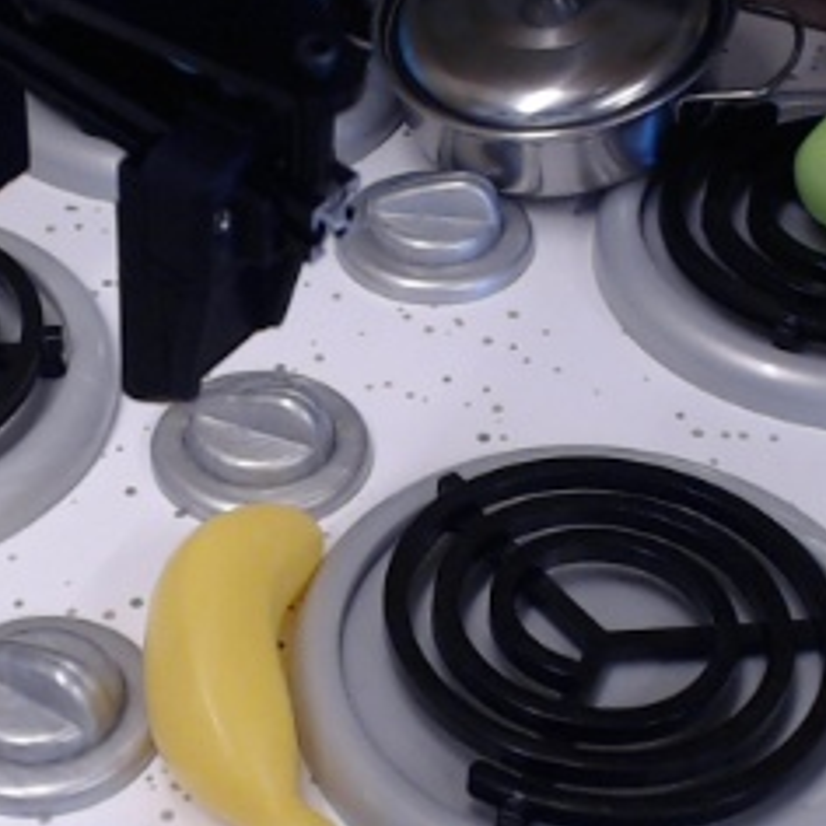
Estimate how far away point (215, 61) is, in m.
0.260
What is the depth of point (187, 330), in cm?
29.1
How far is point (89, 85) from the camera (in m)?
0.285
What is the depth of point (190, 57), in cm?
26.2
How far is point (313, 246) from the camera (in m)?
0.277
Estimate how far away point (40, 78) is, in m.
0.292
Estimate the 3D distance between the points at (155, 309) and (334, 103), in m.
0.046
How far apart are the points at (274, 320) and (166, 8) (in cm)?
6.1
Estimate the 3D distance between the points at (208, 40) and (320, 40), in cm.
1.4
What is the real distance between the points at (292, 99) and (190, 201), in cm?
2.1
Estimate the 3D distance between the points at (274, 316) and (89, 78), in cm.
4.8
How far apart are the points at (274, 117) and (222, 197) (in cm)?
1.2
